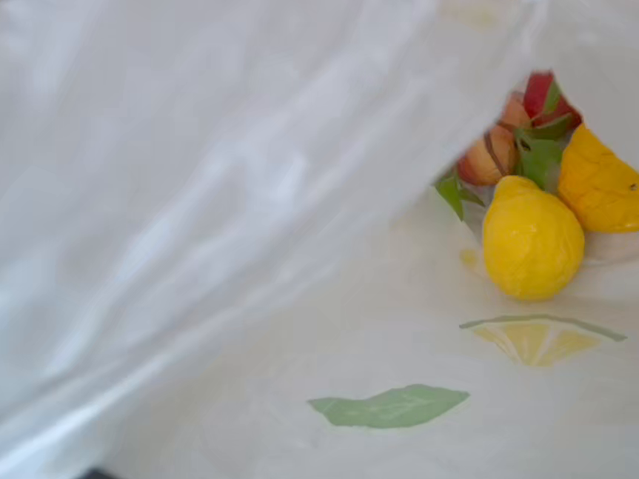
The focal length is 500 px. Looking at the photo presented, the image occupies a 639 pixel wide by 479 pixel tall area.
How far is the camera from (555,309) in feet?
0.916

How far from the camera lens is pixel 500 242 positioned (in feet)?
0.891

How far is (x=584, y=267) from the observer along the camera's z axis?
0.928 ft

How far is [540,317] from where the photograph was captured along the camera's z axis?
28.1 cm

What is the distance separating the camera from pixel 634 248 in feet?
0.899
